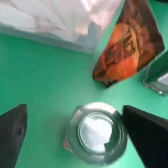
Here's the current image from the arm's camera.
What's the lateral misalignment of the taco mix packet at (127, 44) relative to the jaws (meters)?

right by 0.060 meters

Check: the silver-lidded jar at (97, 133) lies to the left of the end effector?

nope

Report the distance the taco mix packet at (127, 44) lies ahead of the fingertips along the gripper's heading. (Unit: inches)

2.9 inches

